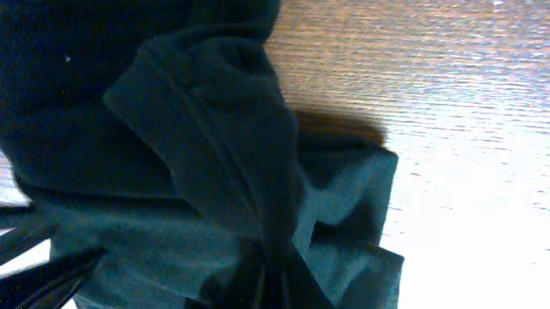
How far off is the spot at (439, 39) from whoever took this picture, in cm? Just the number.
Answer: 10.3
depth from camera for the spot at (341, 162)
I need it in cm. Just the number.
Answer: 11.8
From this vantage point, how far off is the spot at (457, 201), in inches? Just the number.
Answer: 5.0
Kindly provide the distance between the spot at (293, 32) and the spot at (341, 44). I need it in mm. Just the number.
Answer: 20
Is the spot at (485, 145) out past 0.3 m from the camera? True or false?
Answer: false
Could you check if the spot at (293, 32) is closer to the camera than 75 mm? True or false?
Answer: false
